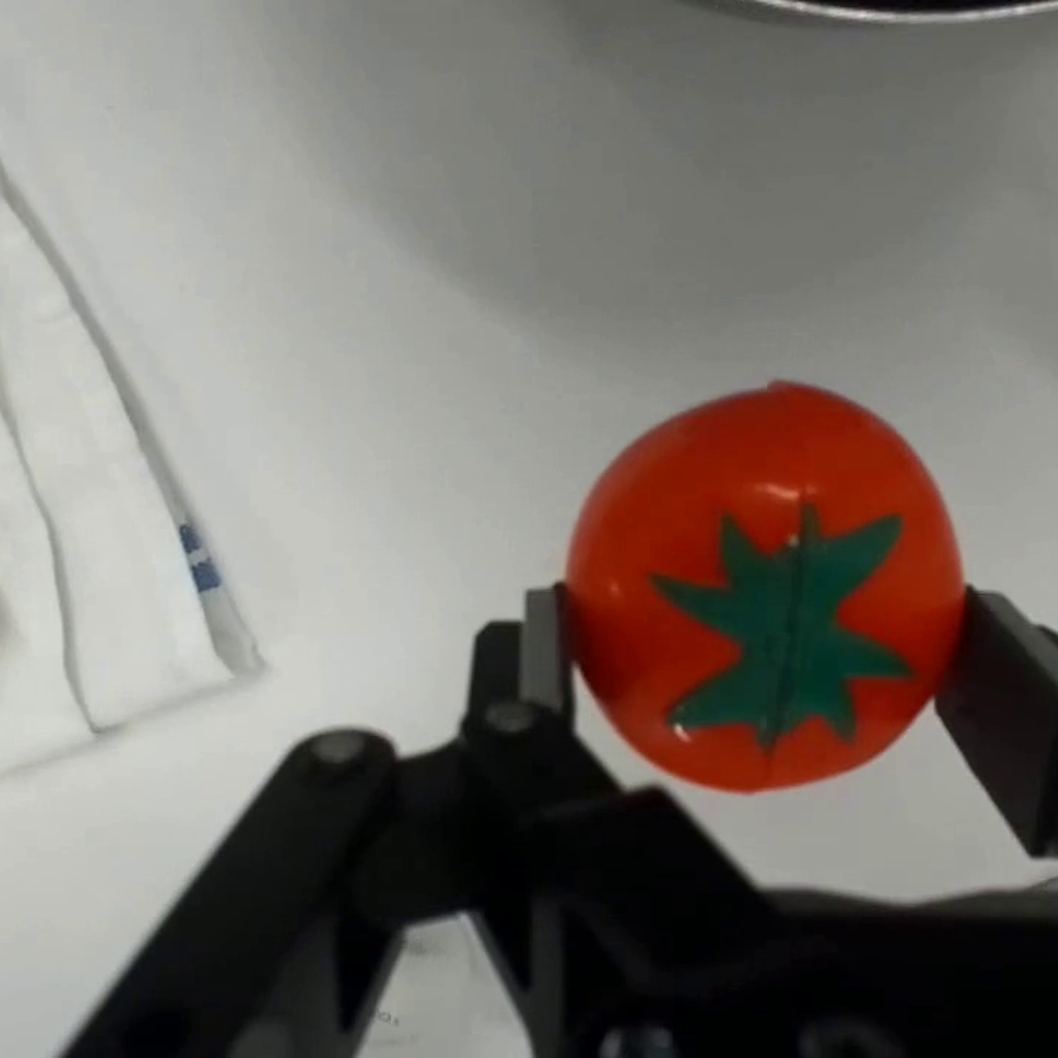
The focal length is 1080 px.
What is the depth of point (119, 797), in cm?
39.0
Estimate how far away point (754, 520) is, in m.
0.138
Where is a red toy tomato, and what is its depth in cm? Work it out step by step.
Location: (776, 443)
Edge pixels: (708, 403), (819, 779)
Size in the image = √((819 − 708)² + (779 − 403)²) = 392 px
Actual size ≈ 5.6 cm
Depth = focal length × actual size / size in the image = 1080 × 5.6 / 392 = 15.4 cm
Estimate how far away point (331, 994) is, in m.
0.098
